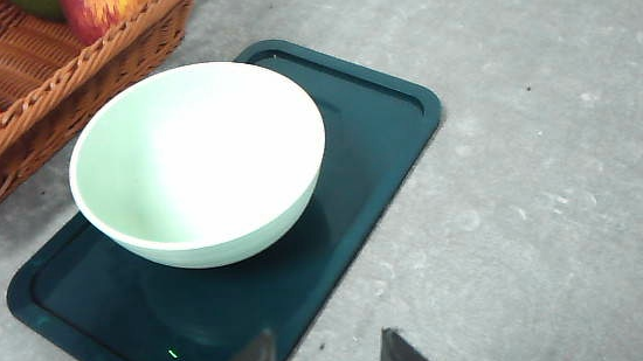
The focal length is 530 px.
What's the green bowl's width? No need to be exact.
approx. 0.13 meters

Compare the depth of the tray at pixel (156,327) and the green bowl. Which is farther?
the green bowl

